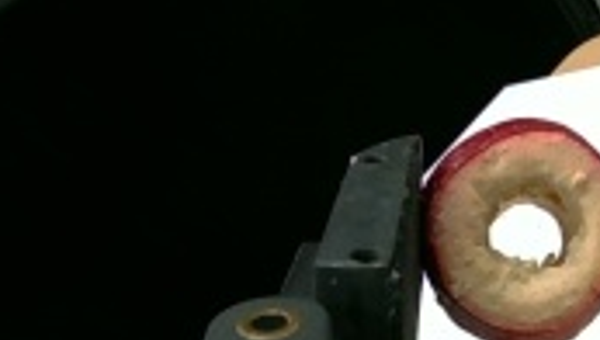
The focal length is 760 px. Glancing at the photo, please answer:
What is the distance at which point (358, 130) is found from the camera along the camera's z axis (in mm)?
1331

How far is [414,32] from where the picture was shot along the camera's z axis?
4.521 ft

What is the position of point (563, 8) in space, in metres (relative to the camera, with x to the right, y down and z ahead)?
(0.505, -0.312, 1.379)

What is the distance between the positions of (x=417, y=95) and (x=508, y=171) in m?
1.310

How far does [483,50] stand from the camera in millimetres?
1433

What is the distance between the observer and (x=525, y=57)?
1471 millimetres

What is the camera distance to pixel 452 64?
1405 mm

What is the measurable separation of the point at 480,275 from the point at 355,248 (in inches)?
0.79

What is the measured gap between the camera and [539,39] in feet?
4.763

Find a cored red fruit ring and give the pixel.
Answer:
(528, 234)

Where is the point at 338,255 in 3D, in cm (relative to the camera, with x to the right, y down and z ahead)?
(0.4, 0.8, 7.5)

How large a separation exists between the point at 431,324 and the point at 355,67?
976 mm

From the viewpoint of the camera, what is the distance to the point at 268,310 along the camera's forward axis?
0.074 m

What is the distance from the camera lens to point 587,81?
0.503 meters
